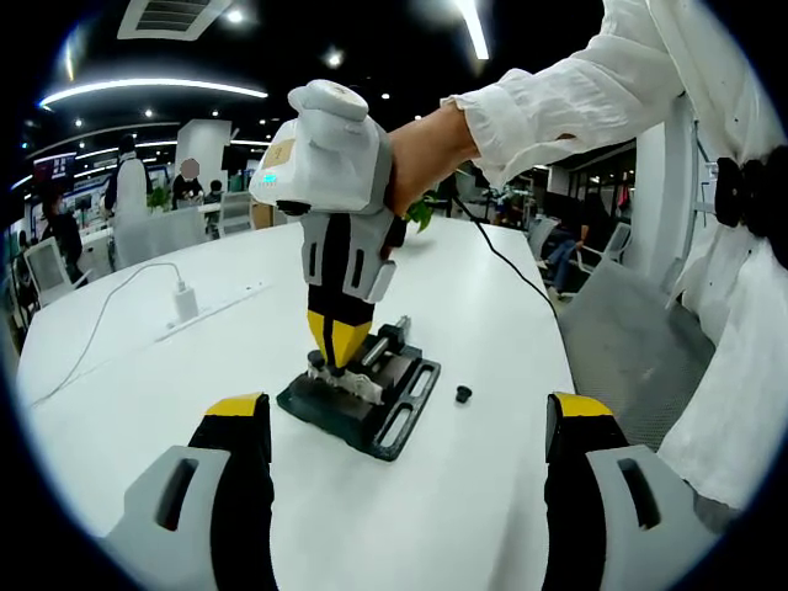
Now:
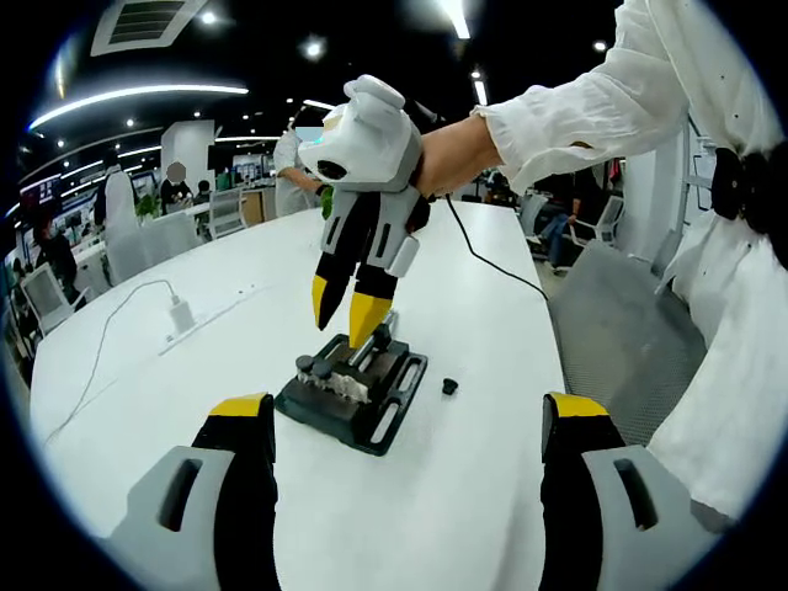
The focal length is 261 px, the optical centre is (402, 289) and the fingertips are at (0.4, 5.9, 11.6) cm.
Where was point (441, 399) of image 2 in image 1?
[454, 406]
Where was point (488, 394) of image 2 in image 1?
[500, 403]
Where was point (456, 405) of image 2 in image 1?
[469, 413]
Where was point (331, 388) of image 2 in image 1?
[343, 386]
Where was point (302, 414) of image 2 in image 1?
[308, 412]
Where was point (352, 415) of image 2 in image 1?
[364, 416]
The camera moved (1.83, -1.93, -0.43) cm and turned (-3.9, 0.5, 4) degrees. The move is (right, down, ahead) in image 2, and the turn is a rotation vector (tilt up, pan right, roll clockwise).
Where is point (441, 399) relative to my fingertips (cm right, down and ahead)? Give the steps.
Same point in image 1: (454, 406)
Lens distortion: too large to triangulate
Depth by eye ≈ 28.4 cm
Right of the camera ≈ 4.6 cm
Down from the camera ≈ 13.0 cm
From the fingertips = (right, down, depth) - fingertips = (4.6, 13.0, 28.4) - (0.4, 5.9, 11.6) = (4.2, 7.1, 16.8) cm
Between the fingers? no
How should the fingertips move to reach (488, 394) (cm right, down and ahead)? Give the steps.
Same point in image 1: (500, 403)
Lens distortion: too large to triangulate
Depth by eye ≈ 28.9 cm
Right of the camera ≈ 10.6 cm
Down from the camera ≈ 13.0 cm
From the fingertips = (right, down, depth) - fingertips = (10.6, 13.0, 28.9) - (0.4, 5.9, 11.6) = (10.2, 7.1, 17.3) cm
Between the fingers? no
